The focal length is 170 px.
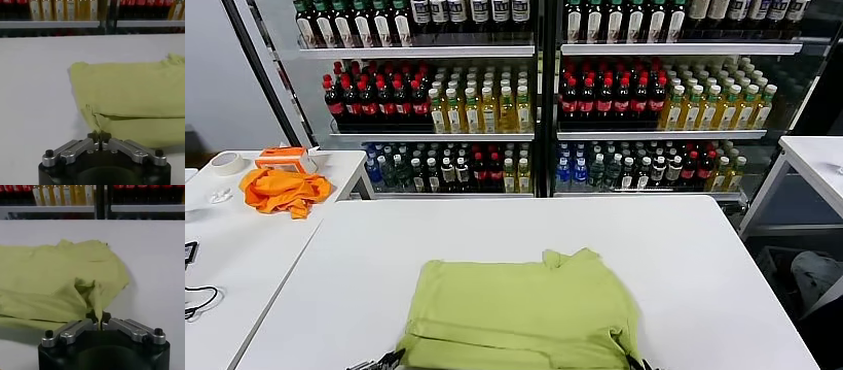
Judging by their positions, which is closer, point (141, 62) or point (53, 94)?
point (53, 94)

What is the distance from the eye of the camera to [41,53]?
0.48 m

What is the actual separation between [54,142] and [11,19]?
3.260 feet

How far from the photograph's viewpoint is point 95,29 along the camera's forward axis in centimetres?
116.6

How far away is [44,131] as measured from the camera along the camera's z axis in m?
0.26

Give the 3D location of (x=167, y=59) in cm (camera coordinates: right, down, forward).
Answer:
(22.2, -9.7, 49.4)

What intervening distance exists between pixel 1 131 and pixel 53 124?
0.08 metres

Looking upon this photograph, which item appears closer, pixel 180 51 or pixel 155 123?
pixel 155 123

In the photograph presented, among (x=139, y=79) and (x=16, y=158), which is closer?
(x=16, y=158)

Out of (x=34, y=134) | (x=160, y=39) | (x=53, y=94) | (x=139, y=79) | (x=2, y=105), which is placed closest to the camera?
(x=34, y=134)

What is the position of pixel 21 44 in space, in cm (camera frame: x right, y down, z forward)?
(-22.8, -15.4, 52.6)

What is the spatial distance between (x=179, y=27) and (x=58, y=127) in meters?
1.56

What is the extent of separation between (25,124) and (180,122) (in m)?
0.26

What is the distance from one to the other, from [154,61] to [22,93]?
37.1cm

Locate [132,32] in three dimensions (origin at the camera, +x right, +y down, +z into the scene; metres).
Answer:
(0.320, -0.481, 1.341)

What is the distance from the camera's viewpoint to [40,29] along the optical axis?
117.2cm

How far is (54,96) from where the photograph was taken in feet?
1.08

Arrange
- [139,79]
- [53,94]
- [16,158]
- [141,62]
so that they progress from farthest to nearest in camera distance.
[141,62] → [139,79] → [53,94] → [16,158]

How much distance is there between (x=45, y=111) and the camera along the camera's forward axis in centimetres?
29.4

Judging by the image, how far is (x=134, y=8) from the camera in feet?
3.70

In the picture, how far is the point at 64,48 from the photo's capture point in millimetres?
523

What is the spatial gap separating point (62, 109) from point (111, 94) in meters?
0.10

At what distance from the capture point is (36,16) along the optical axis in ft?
3.27
